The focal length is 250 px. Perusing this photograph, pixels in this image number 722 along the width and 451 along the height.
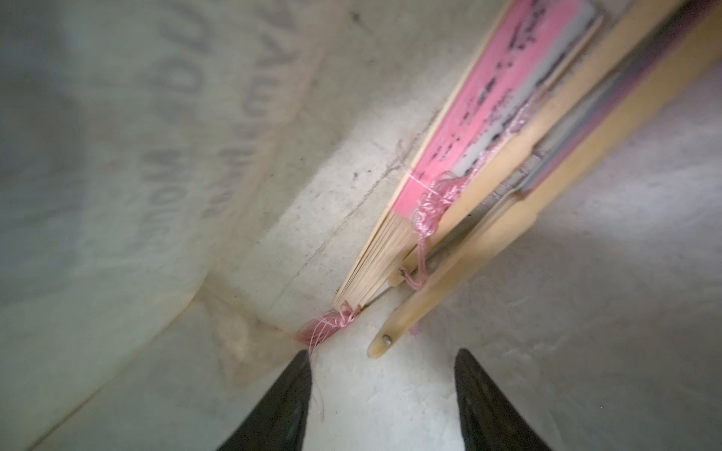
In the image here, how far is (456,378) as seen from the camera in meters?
0.092

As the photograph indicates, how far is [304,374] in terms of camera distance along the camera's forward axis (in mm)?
85

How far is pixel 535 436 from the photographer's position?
0.060 meters

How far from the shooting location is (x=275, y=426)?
6.3 cm

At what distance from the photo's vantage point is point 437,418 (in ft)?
0.438

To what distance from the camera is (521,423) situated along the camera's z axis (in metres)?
0.063

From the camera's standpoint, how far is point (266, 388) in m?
0.203
